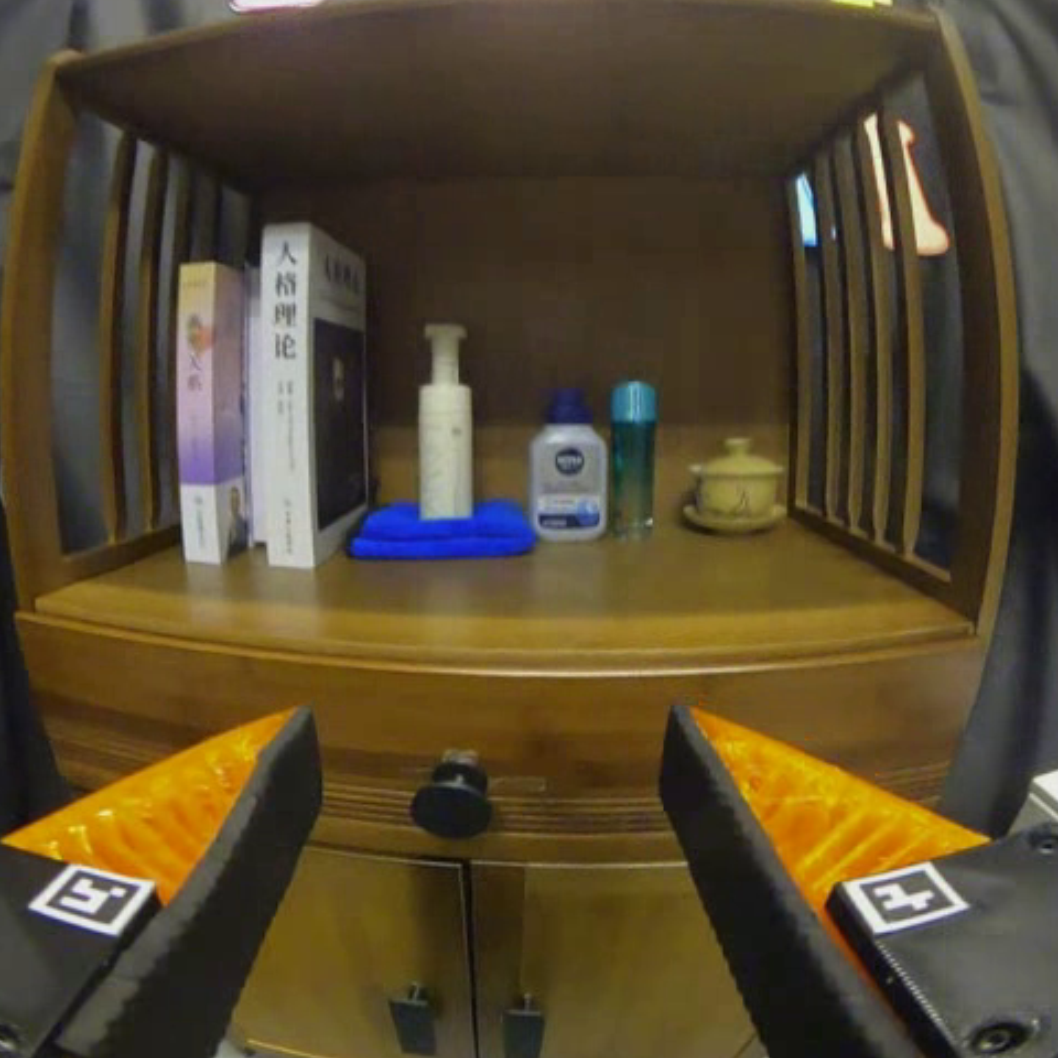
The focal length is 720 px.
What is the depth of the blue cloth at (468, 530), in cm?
52.6
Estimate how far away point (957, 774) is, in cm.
88.1
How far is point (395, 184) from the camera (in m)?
0.66
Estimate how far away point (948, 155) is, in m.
0.33
